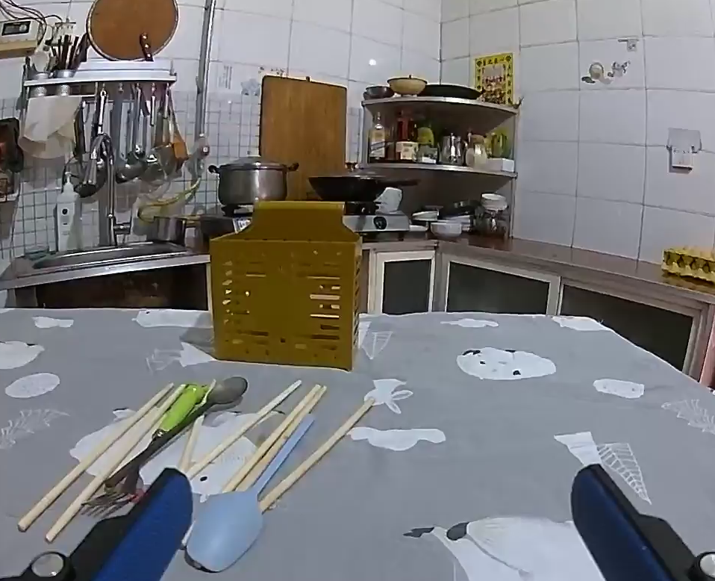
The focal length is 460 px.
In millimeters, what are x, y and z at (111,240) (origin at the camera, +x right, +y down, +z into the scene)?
(-879, -196, 1476)

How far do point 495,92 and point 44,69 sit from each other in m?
2.035

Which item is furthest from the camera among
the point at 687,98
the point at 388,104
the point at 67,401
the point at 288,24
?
the point at 388,104

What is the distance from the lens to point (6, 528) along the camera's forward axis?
0.612ft

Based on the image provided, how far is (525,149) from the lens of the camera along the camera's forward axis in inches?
80.52

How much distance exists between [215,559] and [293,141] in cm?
193.7

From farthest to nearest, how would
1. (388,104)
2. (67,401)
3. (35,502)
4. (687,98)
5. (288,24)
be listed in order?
(388,104), (288,24), (687,98), (67,401), (35,502)

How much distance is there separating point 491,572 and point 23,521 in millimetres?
268

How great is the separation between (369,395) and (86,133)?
157.8cm

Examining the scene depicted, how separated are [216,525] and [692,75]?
2041 mm

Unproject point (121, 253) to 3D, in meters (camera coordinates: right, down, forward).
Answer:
(-0.756, -0.132, 1.337)

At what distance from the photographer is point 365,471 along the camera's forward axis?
28.8 cm

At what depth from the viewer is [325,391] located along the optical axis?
1.339ft

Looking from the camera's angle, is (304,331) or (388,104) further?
(388,104)

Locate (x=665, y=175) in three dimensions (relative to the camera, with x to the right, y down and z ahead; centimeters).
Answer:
(121.5, -49.0, 150.3)

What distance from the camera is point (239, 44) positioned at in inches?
67.91

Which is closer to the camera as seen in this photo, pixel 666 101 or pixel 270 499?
pixel 270 499

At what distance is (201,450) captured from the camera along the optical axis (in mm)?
300

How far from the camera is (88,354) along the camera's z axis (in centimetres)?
46.4

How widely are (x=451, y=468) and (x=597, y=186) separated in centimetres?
185.8

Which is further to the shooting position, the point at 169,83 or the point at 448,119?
the point at 448,119

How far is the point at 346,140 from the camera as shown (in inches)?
84.10

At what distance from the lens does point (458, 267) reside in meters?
1.738
